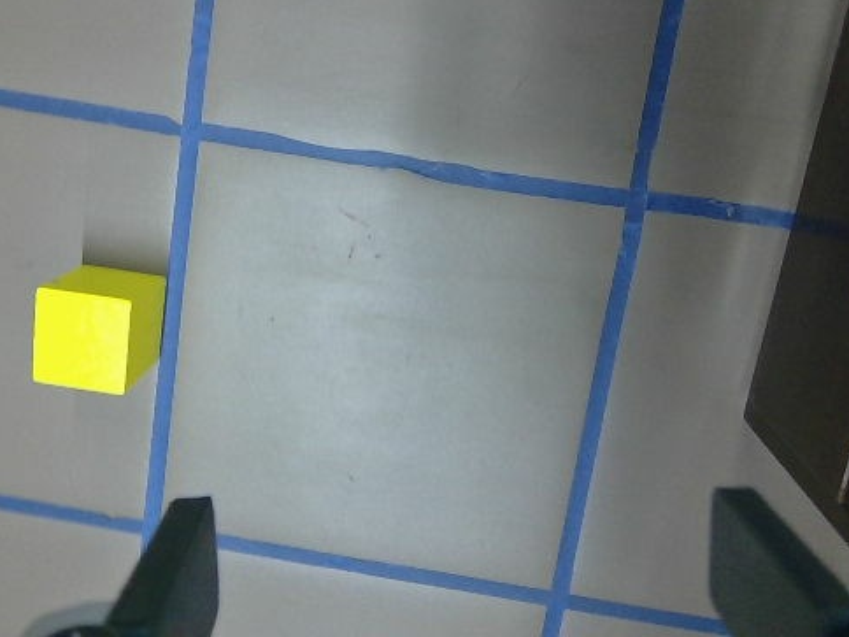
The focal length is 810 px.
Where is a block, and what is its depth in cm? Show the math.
Location: (99, 316)
Edges: (35, 320), (160, 338)
Size in pixels = √((160 - 35)² + (338 - 320)²) = 126 px
Physical size ≈ 6.7 cm
Depth = focal length · physical size / size in pixels = 810 · 6.7 / 126 = 43.1 cm
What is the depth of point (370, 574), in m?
0.479
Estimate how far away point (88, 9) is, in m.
0.434
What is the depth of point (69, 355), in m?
0.412
